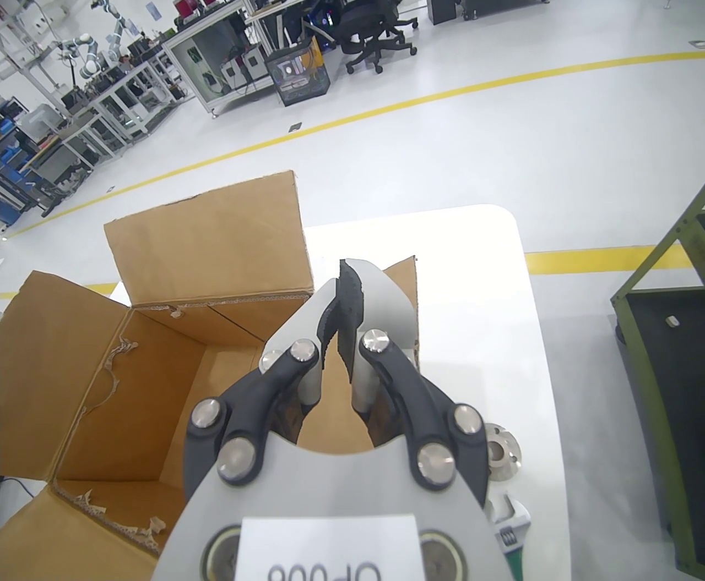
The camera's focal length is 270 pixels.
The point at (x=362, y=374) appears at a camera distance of 3.6 inches.
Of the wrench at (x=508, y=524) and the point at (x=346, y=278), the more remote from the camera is the wrench at (x=508, y=524).
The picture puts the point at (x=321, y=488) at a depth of 2.2 inches.
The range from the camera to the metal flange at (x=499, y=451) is 10.3 inches.
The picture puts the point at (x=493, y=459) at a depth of 10.3 inches.
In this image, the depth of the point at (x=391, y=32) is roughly 93.8 inches.
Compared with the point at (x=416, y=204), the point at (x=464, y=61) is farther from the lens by 24.1 inches.
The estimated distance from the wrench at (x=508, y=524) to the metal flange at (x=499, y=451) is 2.5 inches.
